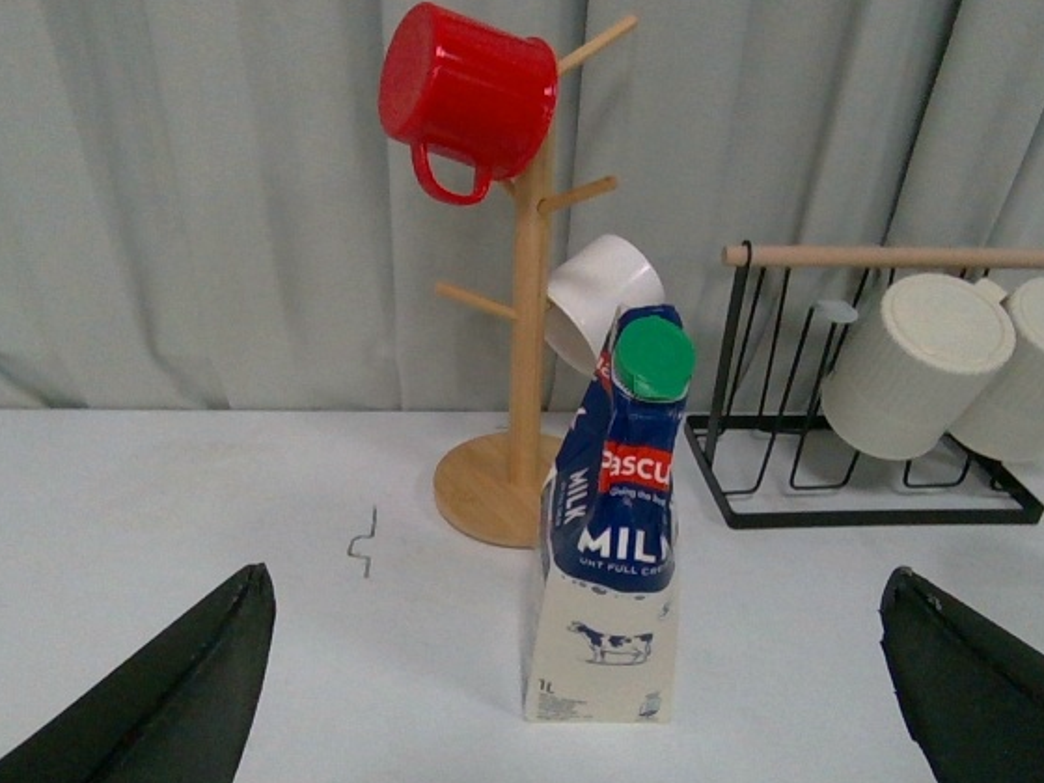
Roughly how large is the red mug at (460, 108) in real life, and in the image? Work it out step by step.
Actual span ≈ 8.4 cm
Opposite edges: (432, 195), (488, 27)
Span in the image = √((488 - 432)² + (195 - 27)²) = 177 px
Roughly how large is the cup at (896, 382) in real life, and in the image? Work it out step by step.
Actual span ≈ 12.8 cm
Opposite edges: (845, 441), (987, 280)
Span in the image = √((987 - 845)² + (441 - 280)²) = 215 px
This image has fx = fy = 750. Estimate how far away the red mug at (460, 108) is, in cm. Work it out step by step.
Distance = focal length × actual span / span in the image = 750 × 8.4 / 177 = 35.6 cm
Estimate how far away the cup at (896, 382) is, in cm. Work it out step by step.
Distance = focal length × actual span / span in the image = 750 × 12.8 / 215 = 44.7 cm
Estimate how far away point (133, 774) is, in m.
0.069
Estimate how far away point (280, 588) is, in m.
0.461
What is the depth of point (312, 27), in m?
0.457
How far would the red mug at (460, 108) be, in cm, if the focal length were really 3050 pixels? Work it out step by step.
Distance = focal length × actual span / span in the image = 3050 × 8.4 / 177 = 144.7 cm
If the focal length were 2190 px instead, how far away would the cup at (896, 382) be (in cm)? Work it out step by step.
Distance = focal length × actual span / span in the image = 2190 × 12.8 / 215 = 130.4 cm
